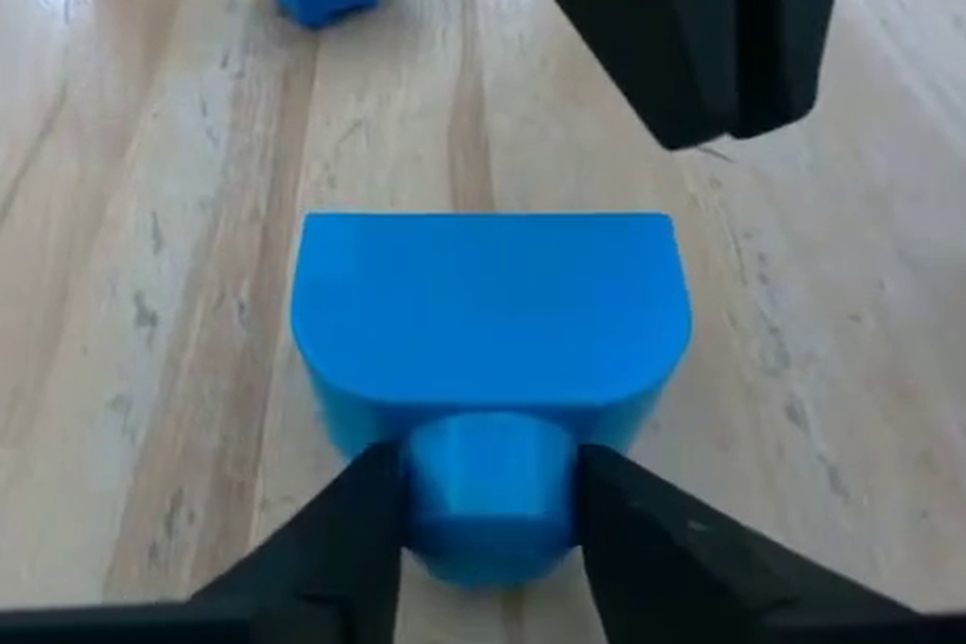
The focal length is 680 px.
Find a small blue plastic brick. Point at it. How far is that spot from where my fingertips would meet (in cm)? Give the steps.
Where the fingertips would meet: pixel (497, 472), depth ≈ 10.9 cm
Small blue plastic brick: pixel (494, 328), depth ≈ 10.0 cm
Forward = object depth - fingertip depth = 10.0 - 10.9 = -0.9 cm
Right of the fingertips ≈ -0.1 cm
Down from the fingertips ≈ -2.3 cm
Distance = sqrt(forward^2 + right^2 + down^2) = sqrt((-0.9)^2 + (-0.1)^2 + (-2.3)^2) = 2.5 cm
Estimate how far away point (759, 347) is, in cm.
13.9
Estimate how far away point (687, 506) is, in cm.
8.1
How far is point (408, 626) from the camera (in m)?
0.112
